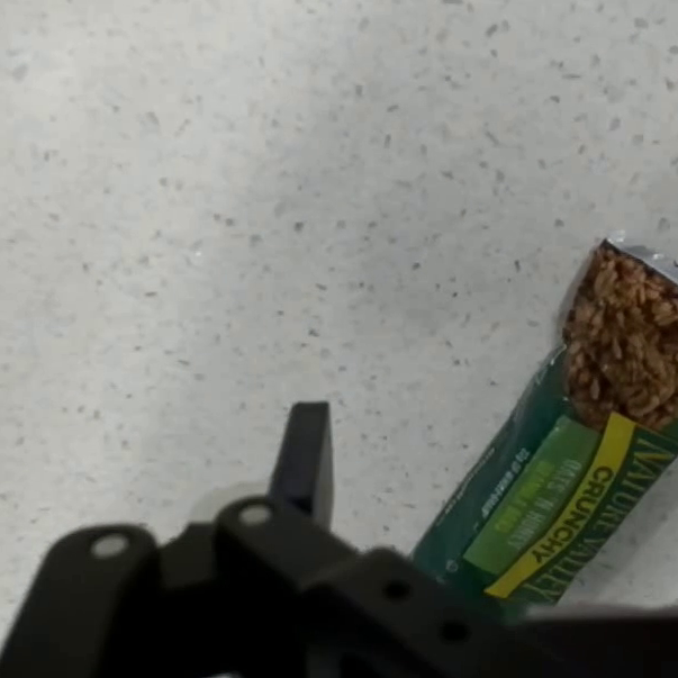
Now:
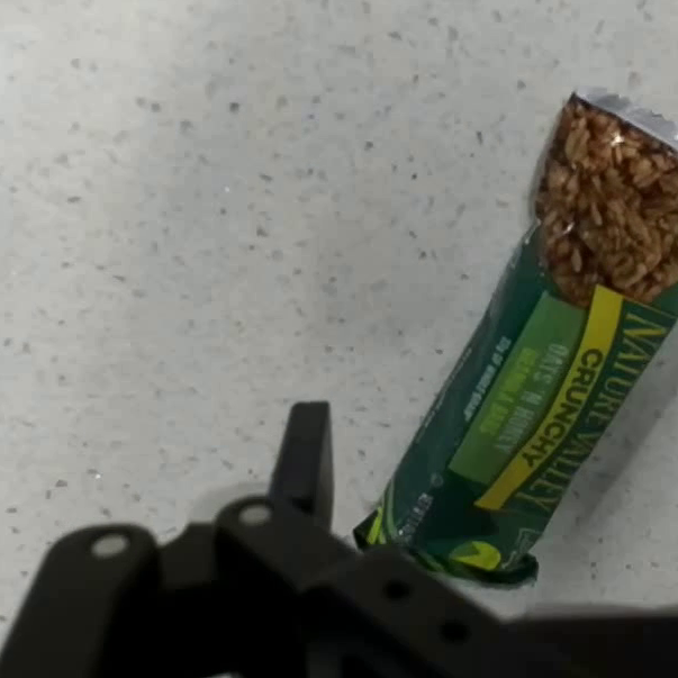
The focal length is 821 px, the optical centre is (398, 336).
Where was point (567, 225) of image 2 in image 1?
[589, 357]
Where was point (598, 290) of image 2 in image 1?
[613, 416]
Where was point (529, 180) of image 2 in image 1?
[559, 304]
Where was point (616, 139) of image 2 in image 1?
[641, 282]
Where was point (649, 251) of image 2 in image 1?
[663, 384]
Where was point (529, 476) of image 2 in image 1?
[536, 570]
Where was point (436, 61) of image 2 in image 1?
[483, 198]
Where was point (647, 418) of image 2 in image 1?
[653, 520]
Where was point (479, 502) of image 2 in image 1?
[489, 589]
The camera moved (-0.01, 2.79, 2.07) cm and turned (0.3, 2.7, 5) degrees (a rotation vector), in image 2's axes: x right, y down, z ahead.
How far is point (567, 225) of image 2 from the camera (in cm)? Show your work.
Same point in image 1: (589, 357)
Lens distortion: small
With the camera's turn undone = (589, 357) rotated by (-0.3, -2.7, -5) degrees = (550, 346)
Disparity in y = 346 - 225 = 121 px
Pixels from centre = 346 - 336 = 10 px
Depth = (focal length × move down - pixels from centre × move ahead) / disparity = (821 × 2.79 - 10 × 2.07) / 121 = (2290.59 - 20.7) / 121 = 2269.89 / 121 = 18.8 cm
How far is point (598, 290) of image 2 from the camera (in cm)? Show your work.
Same point in image 1: (613, 416)
Lens distortion: small
With the camera's turn undone = (613, 416) rotated by (-0.3, -2.7, -5) degrees = (579, 402)
Disparity in y = 402 - 290 = 112 px
Pixels from centre = 402 - 336 = 66 px
Depth = (focal length × move down - pixels from centre × move ahead) / disparity = (821 × 2.79 - 66 × 2.07) / 112 = (2290.59 - 136.62) / 112 = 2153.97 / 112 = 19.2 cm
